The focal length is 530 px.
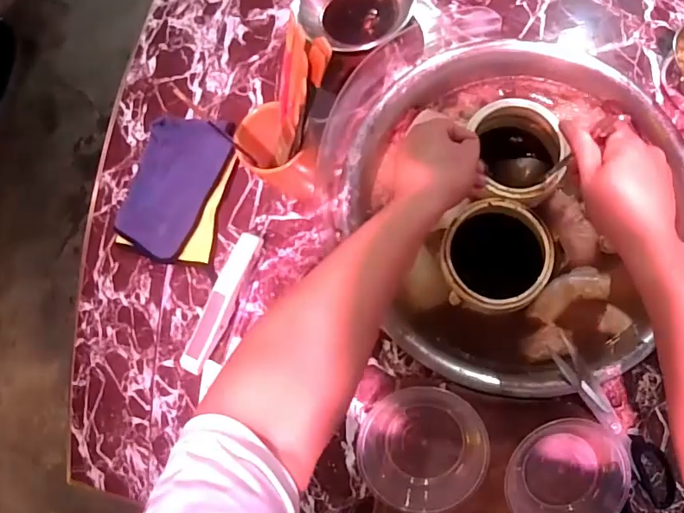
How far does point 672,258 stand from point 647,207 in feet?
0.144

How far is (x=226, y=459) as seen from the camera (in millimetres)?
284

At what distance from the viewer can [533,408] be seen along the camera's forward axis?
55.1 cm

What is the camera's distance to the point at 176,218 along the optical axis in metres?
0.668

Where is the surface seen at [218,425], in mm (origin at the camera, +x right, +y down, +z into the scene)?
(-77, 100, 306)

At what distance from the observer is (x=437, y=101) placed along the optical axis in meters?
0.676

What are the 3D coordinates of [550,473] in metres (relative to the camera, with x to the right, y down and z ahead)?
(0.236, 0.243, 0.534)

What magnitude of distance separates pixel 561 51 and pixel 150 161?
558mm

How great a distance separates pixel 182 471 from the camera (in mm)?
281

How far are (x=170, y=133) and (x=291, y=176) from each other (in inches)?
7.34

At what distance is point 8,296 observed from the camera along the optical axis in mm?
1738

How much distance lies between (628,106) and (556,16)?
15.6cm

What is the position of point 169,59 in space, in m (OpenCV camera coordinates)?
(-0.265, -0.304, 0.738)

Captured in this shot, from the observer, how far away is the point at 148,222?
2.221 feet

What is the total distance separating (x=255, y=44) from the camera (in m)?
0.705

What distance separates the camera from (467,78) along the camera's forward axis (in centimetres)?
67.5
